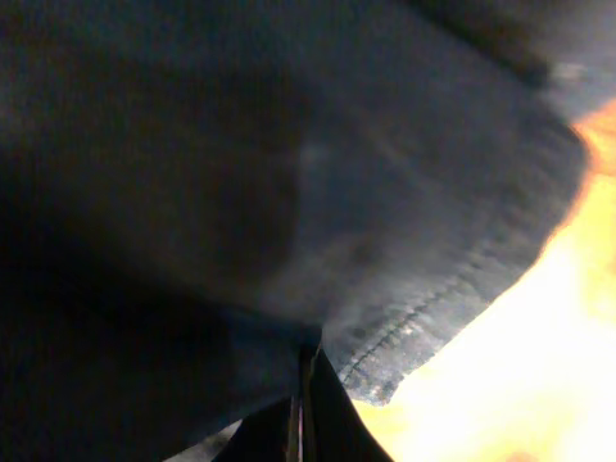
In this photo, of the point at (439, 202) and the point at (538, 304), the one closer to the camera is the point at (439, 202).
The point at (555, 421) and the point at (315, 309) sit about 159mm from each other.
As the crow flies, the point at (439, 202) to the point at (566, 150) is 36mm.
The distance between the lens and the point at (566, 150) is 114mm.
The depth of the point at (555, 421) is 206mm.
The point at (94, 60) is at a depth of 77mm.
The point at (579, 95) is at a depth of 106mm.
Relative to the camera, the point at (315, 309) sits at a depth of 125mm.
